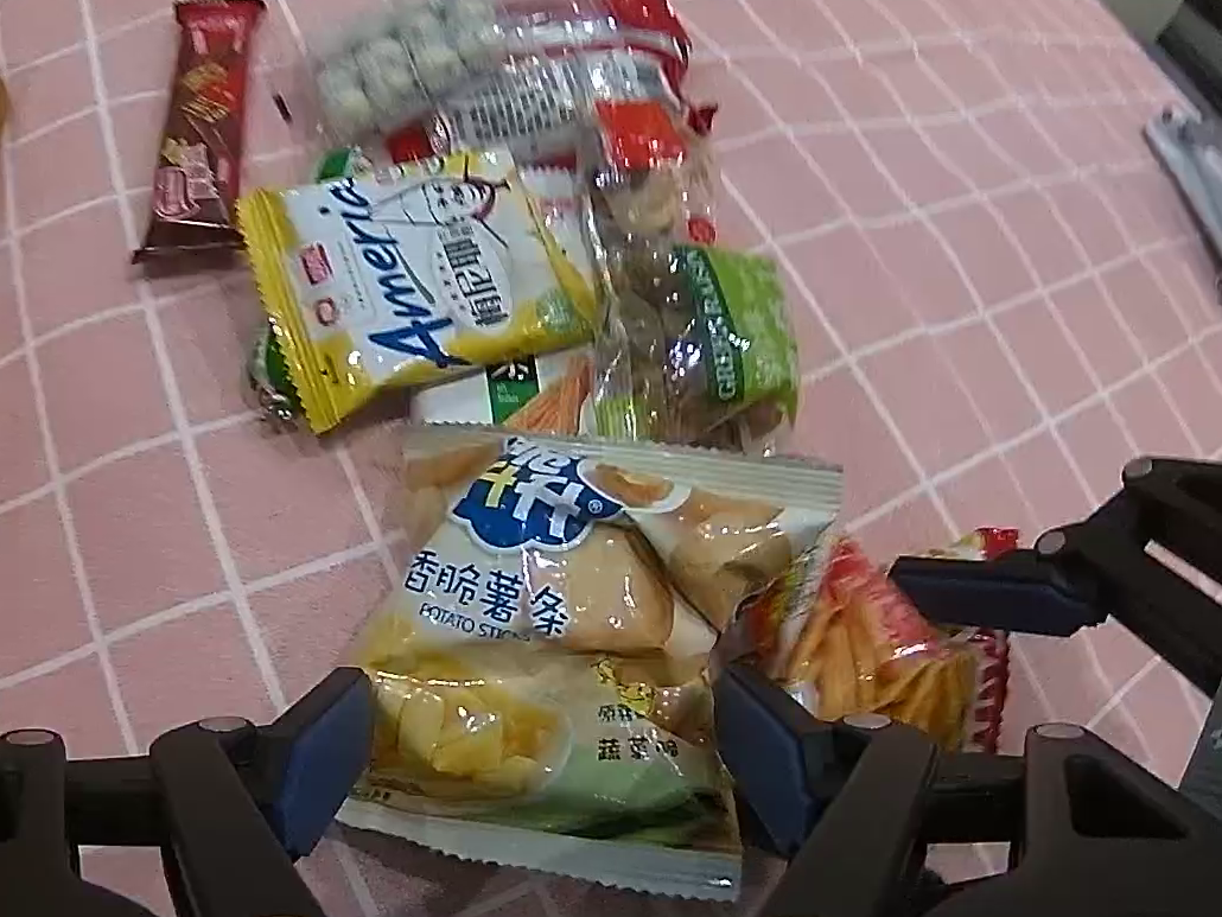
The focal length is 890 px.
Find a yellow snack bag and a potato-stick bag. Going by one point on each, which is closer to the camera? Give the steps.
Yellow snack bag: pixel (417, 272), depth ~ 22.6 cm
Potato-stick bag: pixel (535, 657), depth ~ 16.4 cm
Comparison: 16.4 < 22.6
Closer to the camera: potato-stick bag
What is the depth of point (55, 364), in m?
0.23
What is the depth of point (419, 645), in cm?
16.5
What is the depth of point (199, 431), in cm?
22.6
